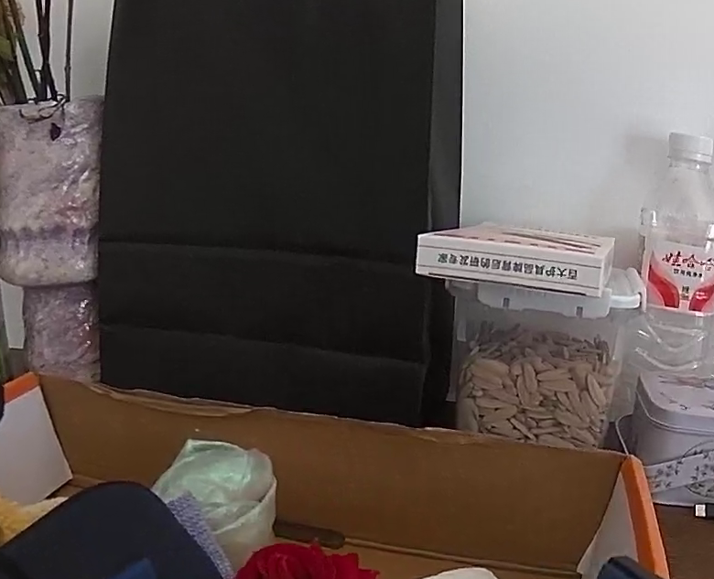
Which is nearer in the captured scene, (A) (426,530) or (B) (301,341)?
(A) (426,530)

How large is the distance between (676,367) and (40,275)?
482 millimetres

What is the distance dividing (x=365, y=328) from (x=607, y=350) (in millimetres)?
154

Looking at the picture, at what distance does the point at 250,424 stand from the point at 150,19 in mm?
312

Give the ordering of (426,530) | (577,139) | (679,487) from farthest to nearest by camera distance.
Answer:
1. (577,139)
2. (679,487)
3. (426,530)

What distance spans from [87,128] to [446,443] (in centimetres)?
36.9

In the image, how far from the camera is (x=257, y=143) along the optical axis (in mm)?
443

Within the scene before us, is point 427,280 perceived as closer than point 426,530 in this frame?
No

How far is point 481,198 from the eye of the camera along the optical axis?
513 millimetres

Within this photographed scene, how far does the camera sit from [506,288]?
1.259 feet

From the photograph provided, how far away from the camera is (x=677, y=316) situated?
434mm

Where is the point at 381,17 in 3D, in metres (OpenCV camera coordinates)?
(0.014, -0.169, 0.398)

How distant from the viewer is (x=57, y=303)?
523mm

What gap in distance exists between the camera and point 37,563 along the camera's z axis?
20.4cm

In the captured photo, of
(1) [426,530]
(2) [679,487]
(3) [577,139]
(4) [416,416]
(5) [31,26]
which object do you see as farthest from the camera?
(5) [31,26]

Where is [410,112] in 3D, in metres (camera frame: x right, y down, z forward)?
(0.031, -0.107, 0.398)

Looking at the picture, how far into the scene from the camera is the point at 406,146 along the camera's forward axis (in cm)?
40.4

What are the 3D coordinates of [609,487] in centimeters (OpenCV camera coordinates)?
(11.5, 8.8, 28.6)

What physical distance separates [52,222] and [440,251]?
315 mm

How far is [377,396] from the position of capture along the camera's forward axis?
1.451ft

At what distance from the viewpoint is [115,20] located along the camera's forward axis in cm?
46.3

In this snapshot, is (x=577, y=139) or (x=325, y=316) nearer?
(x=325, y=316)

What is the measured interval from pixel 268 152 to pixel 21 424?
23.0cm
